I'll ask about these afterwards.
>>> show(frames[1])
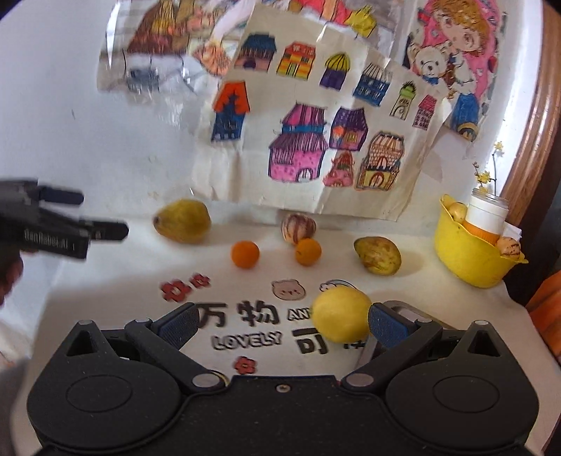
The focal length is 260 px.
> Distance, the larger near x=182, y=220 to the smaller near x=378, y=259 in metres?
0.250 m
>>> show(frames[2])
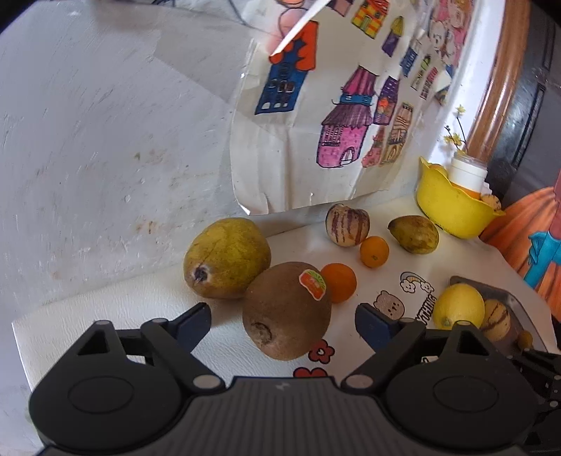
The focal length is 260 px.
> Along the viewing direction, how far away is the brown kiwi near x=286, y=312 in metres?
0.131 m
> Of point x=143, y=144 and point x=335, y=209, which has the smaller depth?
point x=143, y=144
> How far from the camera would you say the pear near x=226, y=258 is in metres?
0.147 m
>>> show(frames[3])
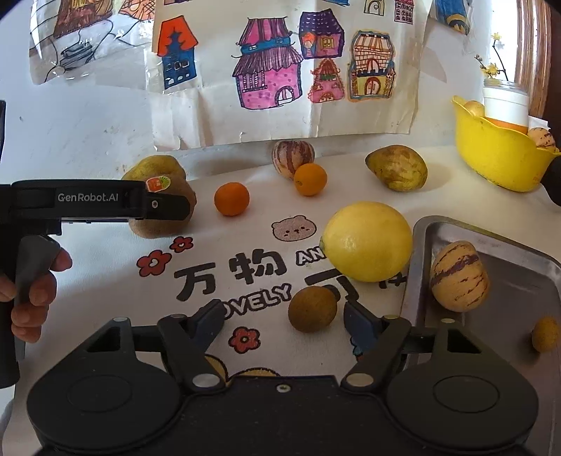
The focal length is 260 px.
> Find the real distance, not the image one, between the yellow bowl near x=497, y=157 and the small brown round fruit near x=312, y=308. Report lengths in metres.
0.343 m
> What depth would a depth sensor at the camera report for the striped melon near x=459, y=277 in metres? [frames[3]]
0.135 m
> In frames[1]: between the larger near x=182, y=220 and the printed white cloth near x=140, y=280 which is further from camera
the larger
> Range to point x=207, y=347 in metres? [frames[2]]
0.145 m
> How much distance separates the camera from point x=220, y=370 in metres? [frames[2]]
0.136 m
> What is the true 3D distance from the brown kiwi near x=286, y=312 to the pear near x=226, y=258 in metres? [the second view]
0.046 m
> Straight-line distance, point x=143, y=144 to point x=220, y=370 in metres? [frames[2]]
0.137 m
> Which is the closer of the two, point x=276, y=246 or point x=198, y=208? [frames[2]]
point x=198, y=208
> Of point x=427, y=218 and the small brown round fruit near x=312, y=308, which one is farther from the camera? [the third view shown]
point x=427, y=218
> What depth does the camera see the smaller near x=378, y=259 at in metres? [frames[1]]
0.333 m
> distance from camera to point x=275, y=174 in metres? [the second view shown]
0.194 m
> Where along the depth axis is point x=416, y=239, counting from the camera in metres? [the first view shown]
0.487 m
